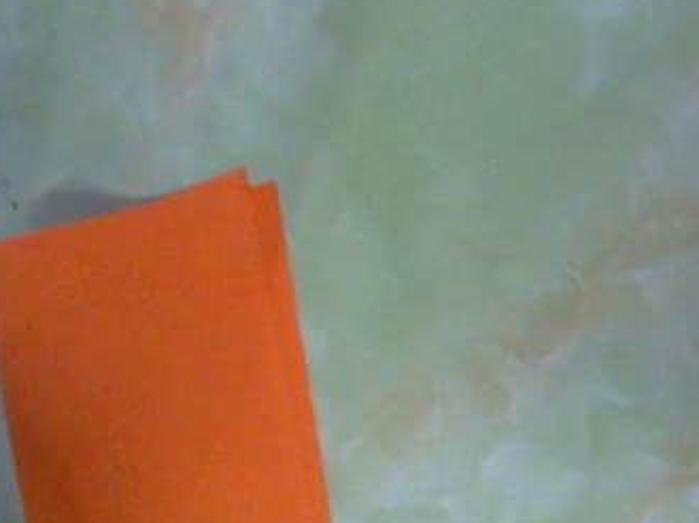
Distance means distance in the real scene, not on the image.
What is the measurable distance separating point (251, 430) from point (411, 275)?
2.15 inches

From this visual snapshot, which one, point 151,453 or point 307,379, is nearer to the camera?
point 307,379

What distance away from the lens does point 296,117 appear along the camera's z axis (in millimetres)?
162

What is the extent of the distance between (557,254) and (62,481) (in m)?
0.145

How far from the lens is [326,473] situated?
16.3cm

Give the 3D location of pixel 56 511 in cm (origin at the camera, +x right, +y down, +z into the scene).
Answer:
(-7.4, 6.3, 21.0)

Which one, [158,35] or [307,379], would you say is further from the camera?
[158,35]

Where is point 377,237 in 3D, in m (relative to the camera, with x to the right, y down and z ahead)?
(0.005, -0.004, 0.150)

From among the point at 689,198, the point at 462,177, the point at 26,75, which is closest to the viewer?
the point at 689,198

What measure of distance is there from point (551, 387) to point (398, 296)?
0.033 metres

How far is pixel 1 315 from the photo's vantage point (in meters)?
0.224

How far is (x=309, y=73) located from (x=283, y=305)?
45mm

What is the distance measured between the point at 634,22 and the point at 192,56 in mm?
98

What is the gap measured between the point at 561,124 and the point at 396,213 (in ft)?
0.114

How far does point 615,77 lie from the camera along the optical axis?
11.8 cm

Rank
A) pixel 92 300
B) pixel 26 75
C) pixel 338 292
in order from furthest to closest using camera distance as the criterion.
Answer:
pixel 26 75
pixel 92 300
pixel 338 292

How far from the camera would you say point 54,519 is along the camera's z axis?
21.0 centimetres

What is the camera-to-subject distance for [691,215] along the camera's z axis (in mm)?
111

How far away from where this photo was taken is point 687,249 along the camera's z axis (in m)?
0.112

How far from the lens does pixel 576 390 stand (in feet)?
0.408

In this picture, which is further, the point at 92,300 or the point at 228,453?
the point at 92,300

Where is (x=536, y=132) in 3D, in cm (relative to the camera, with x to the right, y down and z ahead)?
(2.9, -2.0, 12.7)

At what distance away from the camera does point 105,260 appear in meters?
0.202
